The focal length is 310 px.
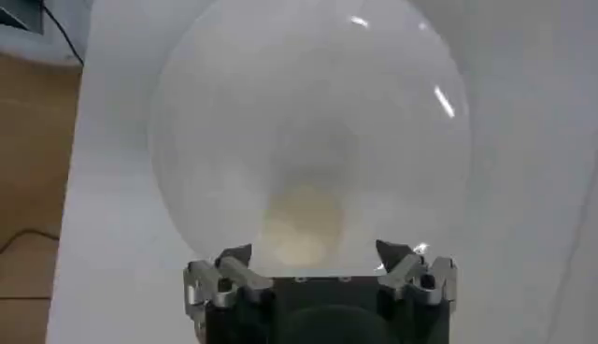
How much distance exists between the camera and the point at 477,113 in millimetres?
343

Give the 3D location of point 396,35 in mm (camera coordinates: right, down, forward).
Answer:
(92, -135, 292)

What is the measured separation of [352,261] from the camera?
0.330 meters

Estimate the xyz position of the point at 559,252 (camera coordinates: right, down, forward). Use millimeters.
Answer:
(336, 99, 392)

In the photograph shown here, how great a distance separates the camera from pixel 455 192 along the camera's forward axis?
32.9cm

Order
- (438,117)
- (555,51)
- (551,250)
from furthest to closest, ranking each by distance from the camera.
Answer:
(551,250) → (555,51) → (438,117)

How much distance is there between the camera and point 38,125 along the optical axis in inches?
35.88

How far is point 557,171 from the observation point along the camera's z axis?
0.374 meters

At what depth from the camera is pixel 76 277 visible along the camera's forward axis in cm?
28.5

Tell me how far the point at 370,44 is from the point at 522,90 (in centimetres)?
20.0

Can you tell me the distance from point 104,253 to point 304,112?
235 millimetres

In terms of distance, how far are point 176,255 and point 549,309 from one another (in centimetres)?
47.8

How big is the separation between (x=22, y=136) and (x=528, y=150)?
1241 millimetres

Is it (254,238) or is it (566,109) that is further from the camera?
(566,109)

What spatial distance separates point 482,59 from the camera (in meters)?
0.336

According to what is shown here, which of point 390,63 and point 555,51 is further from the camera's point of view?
point 555,51

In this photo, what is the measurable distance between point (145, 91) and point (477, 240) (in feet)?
1.306

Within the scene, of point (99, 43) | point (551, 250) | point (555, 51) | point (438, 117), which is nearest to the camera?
point (99, 43)

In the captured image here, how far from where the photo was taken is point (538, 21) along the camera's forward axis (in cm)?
34.3

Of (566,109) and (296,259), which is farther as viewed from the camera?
(566,109)

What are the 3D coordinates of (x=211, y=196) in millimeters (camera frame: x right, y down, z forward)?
(-85, 19, 288)

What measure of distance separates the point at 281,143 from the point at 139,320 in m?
0.226

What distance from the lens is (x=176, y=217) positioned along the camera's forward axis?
274mm
